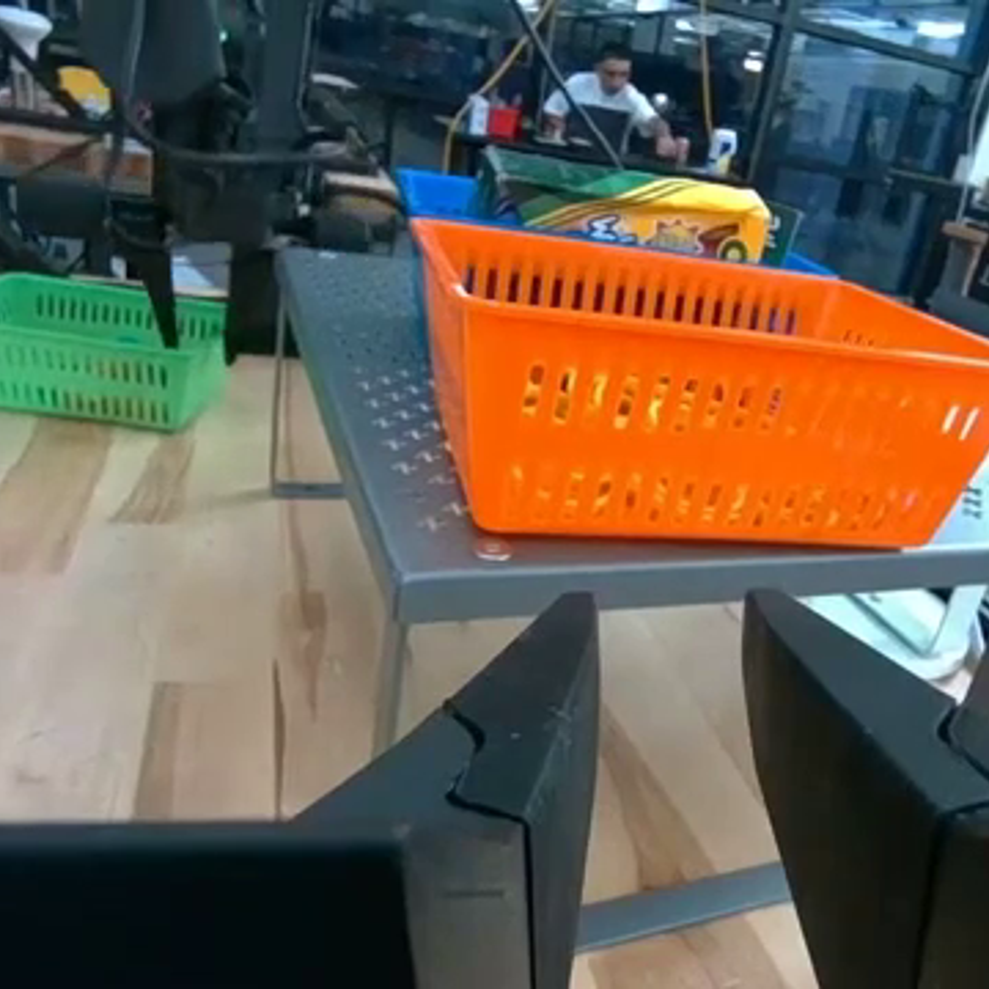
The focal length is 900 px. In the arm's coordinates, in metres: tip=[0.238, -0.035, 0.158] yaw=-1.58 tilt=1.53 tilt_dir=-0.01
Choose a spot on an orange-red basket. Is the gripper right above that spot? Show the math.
Orange-red basket: pixel (693, 399)
Going straight down, the gripper lands: below the image
Error right in the image ≈ 0.009 m
Error up in the image ≈ 0.106 m
Image right, in the arm's axes = (cos(yaw), sin(yaw)) = (cos(-1.58), sin(-1.58)) = (-0.009, -1.000)
Image up, in the arm's axes = (-sin(yaw), cos(yaw)) = (1.000, -0.009)
Move = error right × image right + error up × image up = 0.009 × (-0.009, -1.000) + 0.106 × (1.000, -0.009) = (0.106, -0.010) m
Goal = tip + move = (0.238, -0.035) + (0.106, -0.010) = (0.344, -0.045) m
Distance to move = √(0.106² + (-0.010)²) = 0.106 m
Lined up (within 0.02 m)? 0.106 ≥ 0.02, so no
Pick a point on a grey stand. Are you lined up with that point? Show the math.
Grey stand: pixel (460, 575)
Going straight down, the gripper lands: below the image
Error right in the image ≈ -0.038 m
Error up in the image ≈ 0.080 m
Image right, in the arm's axes = (cos(yaw), sin(yaw)) = (cos(-1.58), sin(-1.58)) = (-0.009, -1.000)
Image up, in the arm's axes = (-sin(yaw), cos(yaw)) = (1.000, -0.009)
Move = error right × image right + error up × image up = -0.038 × (-0.009, -1.000) + 0.080 × (1.000, -0.009) = (0.080, 0.037) m
Goal = tip + move = (0.238, -0.035) + (0.080, 0.037) = (0.318, 0.002) m
Distance to move = √(0.080² + 0.037²) = 0.088 m
Lined up (within 0.02 m)? 0.088 ≥ 0.02, so no
